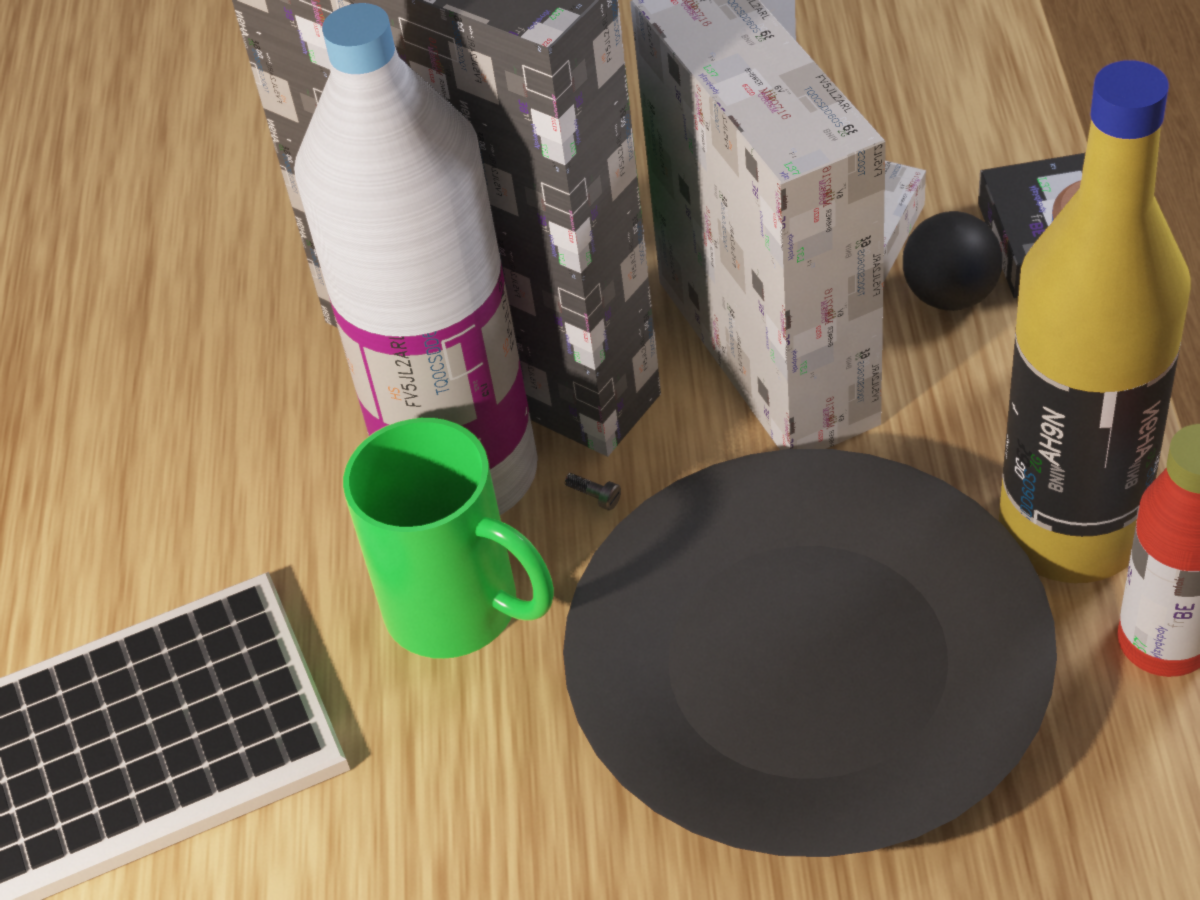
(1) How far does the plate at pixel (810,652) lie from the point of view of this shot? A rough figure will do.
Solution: ~41 inches.
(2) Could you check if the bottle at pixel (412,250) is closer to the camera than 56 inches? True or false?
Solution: True.
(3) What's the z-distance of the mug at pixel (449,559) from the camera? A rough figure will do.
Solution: ~39 inches.
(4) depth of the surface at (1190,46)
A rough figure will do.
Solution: ~94 inches.
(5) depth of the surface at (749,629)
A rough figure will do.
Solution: ~41 inches.
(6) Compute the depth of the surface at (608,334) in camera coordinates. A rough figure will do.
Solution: ~42 inches.
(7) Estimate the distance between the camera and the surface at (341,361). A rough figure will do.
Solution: ~47 inches.
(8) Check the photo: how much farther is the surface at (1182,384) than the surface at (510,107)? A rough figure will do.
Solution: ~43 inches.
